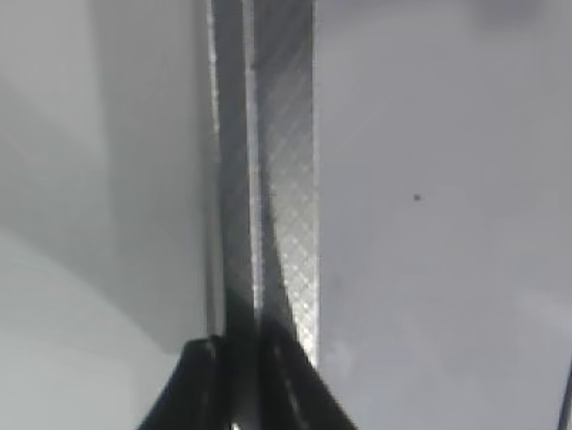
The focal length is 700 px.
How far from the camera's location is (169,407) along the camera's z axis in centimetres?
9.2

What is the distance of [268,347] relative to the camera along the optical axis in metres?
0.112

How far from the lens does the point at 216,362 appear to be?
10.7 centimetres

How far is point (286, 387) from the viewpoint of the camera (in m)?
0.098

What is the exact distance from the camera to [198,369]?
0.102m

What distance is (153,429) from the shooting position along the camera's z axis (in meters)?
0.086
